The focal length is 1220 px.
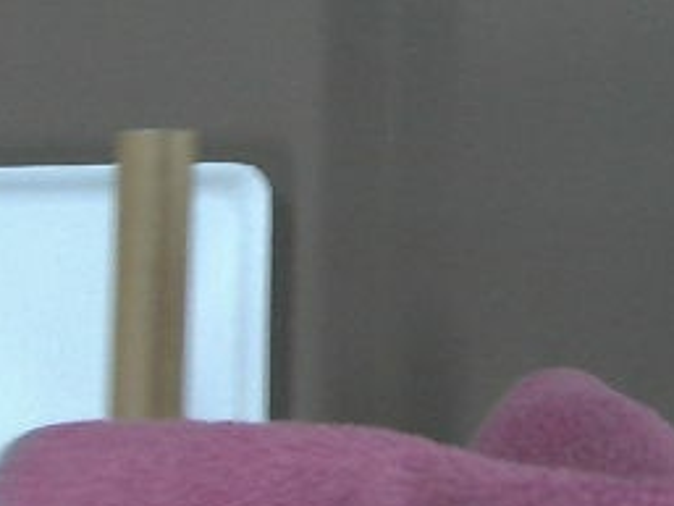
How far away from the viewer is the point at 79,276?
1.116 ft

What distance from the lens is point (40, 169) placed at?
0.338 m

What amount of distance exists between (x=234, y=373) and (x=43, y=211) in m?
0.067

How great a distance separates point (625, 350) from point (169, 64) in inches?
6.11

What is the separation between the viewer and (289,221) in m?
0.347

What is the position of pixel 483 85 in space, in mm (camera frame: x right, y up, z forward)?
(43, 49, 353)

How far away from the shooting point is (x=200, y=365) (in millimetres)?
343

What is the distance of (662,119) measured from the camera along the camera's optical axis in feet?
1.181

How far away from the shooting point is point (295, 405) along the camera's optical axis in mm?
348

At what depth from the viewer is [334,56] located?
348 mm

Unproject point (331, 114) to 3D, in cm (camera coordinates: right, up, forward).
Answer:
(-0.2, 3.9, 34.8)

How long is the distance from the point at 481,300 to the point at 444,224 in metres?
0.025

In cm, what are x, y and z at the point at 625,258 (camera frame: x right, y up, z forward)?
(8.6, -0.2, 35.9)

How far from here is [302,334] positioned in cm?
34.8

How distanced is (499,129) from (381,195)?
0.040 metres

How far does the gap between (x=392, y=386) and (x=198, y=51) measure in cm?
10.8

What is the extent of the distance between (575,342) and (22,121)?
0.166 m

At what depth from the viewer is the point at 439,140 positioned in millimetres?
352
